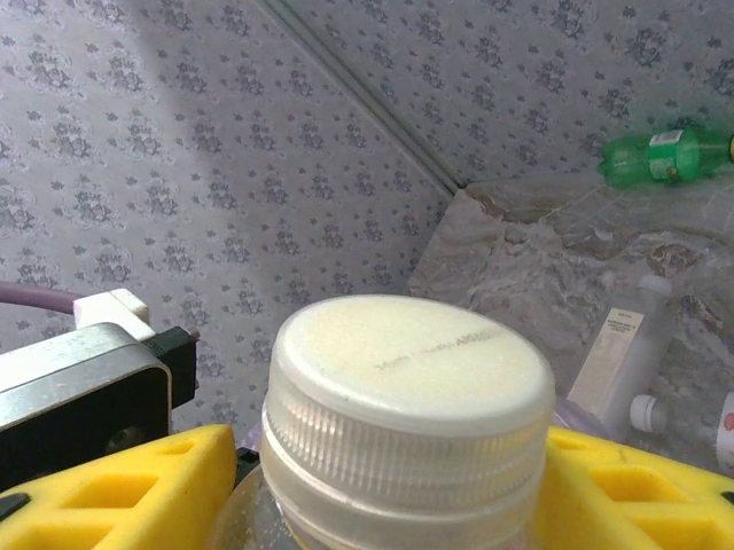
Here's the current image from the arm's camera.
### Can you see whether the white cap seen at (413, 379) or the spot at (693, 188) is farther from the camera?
the spot at (693, 188)

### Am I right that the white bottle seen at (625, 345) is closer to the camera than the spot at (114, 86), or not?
yes

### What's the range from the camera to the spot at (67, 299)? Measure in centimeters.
~17.3 centimeters

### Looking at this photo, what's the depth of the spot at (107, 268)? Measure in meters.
~0.614 meters

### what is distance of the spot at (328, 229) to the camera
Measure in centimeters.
~79.1 centimeters

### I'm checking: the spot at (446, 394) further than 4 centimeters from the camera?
yes

